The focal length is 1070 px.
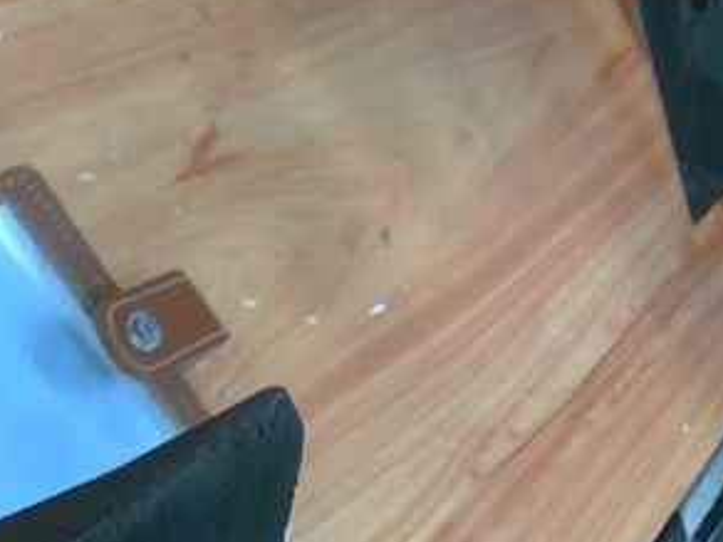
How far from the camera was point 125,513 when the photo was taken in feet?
0.349

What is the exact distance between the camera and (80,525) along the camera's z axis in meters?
0.103

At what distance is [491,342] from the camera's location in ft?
1.238

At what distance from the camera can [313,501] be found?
313 millimetres

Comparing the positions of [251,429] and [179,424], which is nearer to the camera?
[251,429]

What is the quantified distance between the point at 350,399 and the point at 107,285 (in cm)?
8.6

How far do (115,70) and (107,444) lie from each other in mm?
108

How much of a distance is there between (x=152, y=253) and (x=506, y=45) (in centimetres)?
18.9

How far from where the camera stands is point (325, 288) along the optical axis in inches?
13.32

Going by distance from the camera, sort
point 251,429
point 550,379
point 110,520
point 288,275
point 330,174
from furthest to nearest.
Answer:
point 550,379 > point 330,174 > point 288,275 > point 251,429 > point 110,520

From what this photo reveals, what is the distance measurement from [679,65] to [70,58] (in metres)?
0.162

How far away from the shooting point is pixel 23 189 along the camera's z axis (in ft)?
0.885

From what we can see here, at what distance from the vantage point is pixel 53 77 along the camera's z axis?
303mm

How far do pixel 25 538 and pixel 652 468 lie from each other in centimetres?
34.8

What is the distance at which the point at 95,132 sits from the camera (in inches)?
12.02

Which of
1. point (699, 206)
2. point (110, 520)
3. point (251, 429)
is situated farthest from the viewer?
point (699, 206)

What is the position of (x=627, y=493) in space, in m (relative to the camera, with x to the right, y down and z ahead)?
(0.102, 0.086, 0.400)

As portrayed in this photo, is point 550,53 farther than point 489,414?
Yes

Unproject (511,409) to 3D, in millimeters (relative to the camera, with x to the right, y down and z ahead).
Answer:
(53, 49, 374)

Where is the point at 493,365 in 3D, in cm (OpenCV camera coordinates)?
(4.7, 3.3, 37.4)

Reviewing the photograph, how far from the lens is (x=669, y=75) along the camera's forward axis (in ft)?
0.788

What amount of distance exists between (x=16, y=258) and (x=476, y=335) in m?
0.162

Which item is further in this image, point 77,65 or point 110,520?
point 77,65
